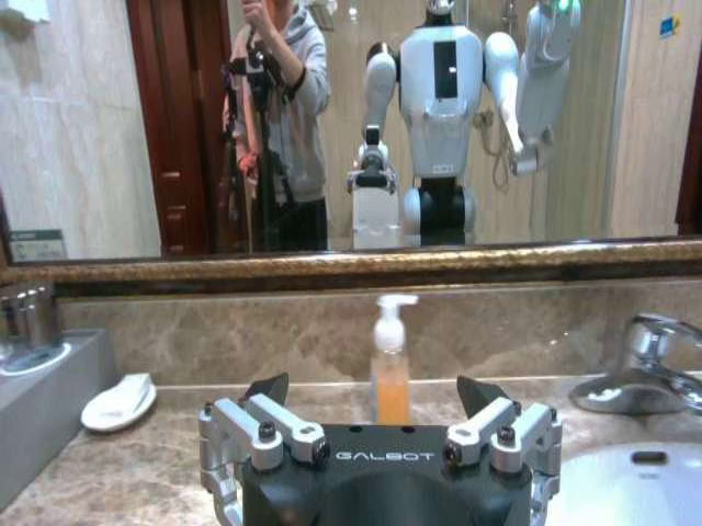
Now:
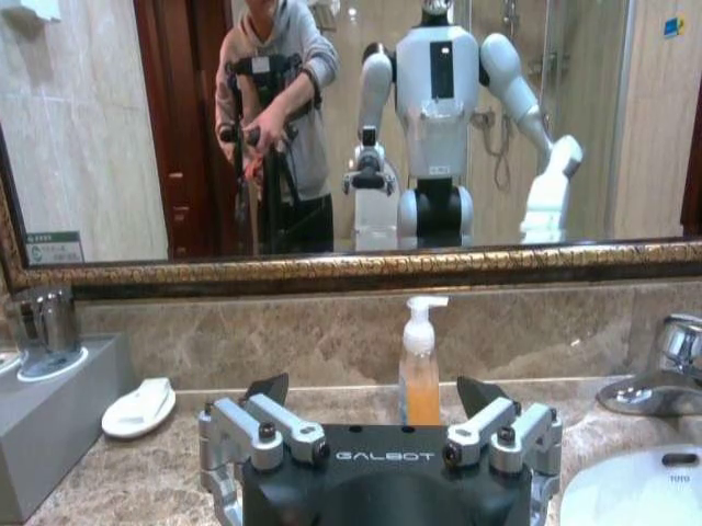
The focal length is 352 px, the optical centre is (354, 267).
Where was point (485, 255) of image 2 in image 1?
[459, 255]
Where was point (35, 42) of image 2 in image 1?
[24, 43]
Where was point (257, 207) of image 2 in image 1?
[251, 206]
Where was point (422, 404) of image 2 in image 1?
[392, 402]
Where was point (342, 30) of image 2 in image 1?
[342, 30]
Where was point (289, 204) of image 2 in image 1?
[282, 203]
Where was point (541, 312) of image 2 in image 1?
[516, 312]
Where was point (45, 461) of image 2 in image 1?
[22, 454]
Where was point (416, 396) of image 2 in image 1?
[386, 393]
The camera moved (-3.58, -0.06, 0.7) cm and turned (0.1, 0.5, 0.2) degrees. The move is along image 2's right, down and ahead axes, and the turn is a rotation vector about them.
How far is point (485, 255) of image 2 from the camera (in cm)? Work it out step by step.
Match in image 1: (459, 255)
Lens distortion: small
Corrected for the turn = (459, 255) rotated by (-0.1, -0.5, -0.2) degrees = (456, 255)
Shift in x = 456 - 485 = -29 px
Pixels from centre = 456 - 354 = 102 px
Depth = (focal length * move right - pixels from centre * move ahead) / shift = (352 * (-3.58) - 102 * 0.7) / (-29) = (-1260.16 - 71.4) / (-29) = -1331.56 / (-29) = 45.9 cm
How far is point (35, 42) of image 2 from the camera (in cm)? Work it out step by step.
Match in image 1: (24, 43)
Lens distortion: small, but non-square pixels can throw off triangulation
Depth by eye ≈ 62.3 cm
